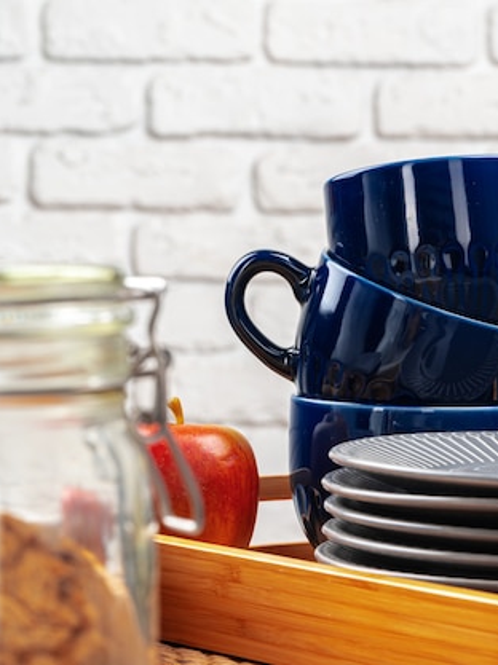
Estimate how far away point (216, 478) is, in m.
1.475
